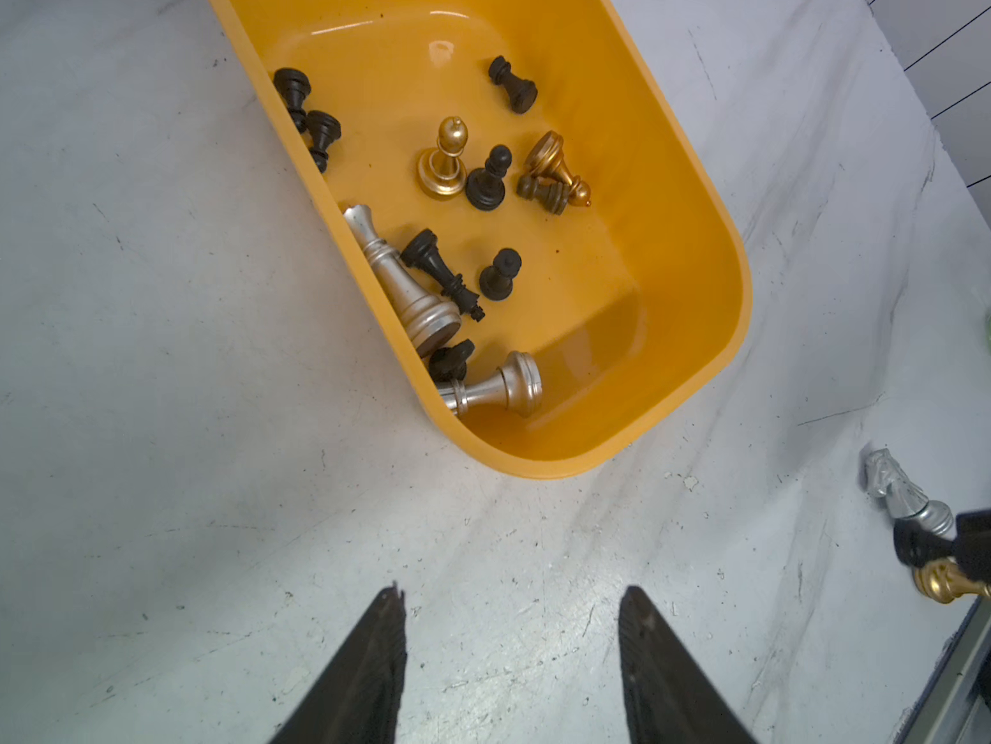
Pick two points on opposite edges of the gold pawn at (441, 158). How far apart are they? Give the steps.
Real size ~ 3.4 cm
Edge pixels: (440, 198), (443, 119)
Size in the image = sqrt((443 - 440)**2 + (198 - 119)**2) = 79 px
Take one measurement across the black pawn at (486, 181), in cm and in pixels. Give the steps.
Real size ~ 2.9 cm
Edge pixels: (481, 209), (493, 148)
Size in the image = sqrt((493 - 481)**2 + (209 - 148)**2) = 62 px
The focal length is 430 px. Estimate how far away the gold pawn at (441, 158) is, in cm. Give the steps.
Depth = focal length * real size / size in the image = 430 * 3.4 / 79 = 18.5 cm
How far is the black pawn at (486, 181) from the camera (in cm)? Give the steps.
Depth = focal length * real size / size in the image = 430 * 2.9 / 62 = 20.1 cm
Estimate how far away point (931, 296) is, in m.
0.361
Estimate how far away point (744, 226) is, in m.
0.298
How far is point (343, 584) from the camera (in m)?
0.171
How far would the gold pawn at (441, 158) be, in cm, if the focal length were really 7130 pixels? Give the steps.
Depth = focal length * real size / size in the image = 7130 * 3.4 / 79 = 306.9 cm
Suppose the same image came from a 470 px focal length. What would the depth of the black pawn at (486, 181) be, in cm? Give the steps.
Depth = focal length * real size / size in the image = 470 * 2.9 / 62 = 22.0 cm
